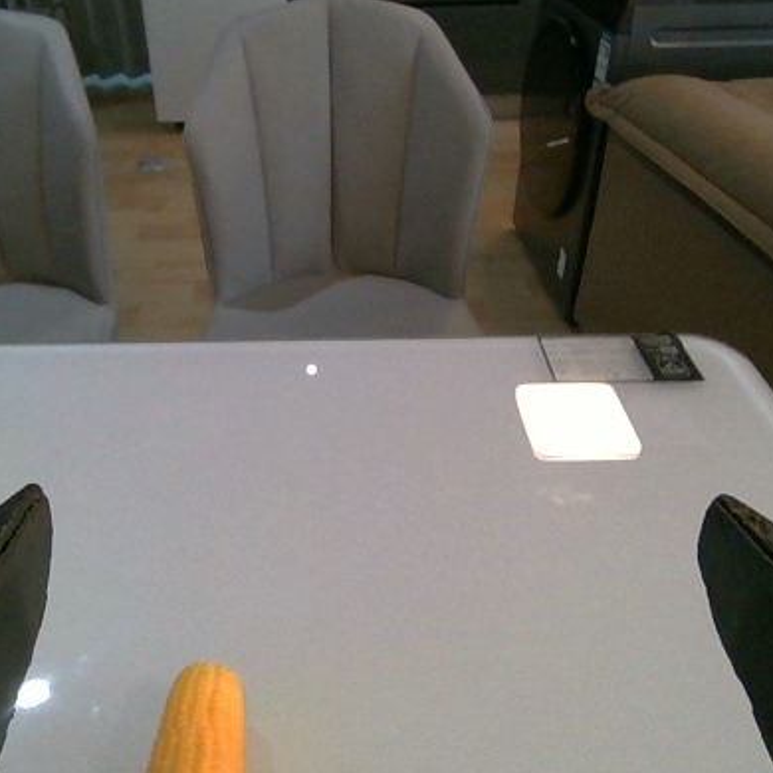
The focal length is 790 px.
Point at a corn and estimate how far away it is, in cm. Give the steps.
Pixel: (197, 768)
Opposite edges: (159, 735), (244, 735)
Size in the image = 244 − 159 = 85 px
True size ≈ 4.2 cm
Distance = focal length × true size ÷ size in the image = 790 × 4.2 ÷ 85 = 39.0 cm
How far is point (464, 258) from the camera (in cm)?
124.8
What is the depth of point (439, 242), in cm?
124.1
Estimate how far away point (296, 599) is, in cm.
51.4
